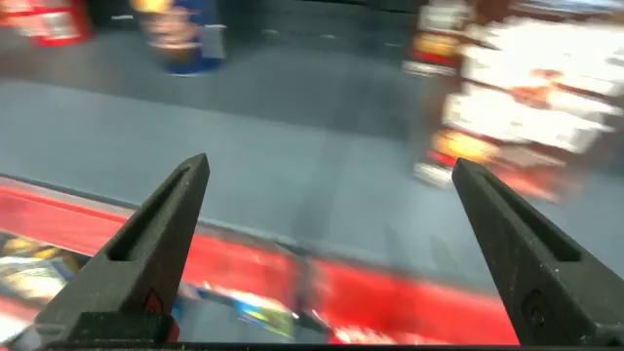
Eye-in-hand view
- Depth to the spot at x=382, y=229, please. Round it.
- Around 21 centimetres.
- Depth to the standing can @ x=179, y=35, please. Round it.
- Around 31 centimetres.
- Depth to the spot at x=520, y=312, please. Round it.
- Around 8 centimetres.
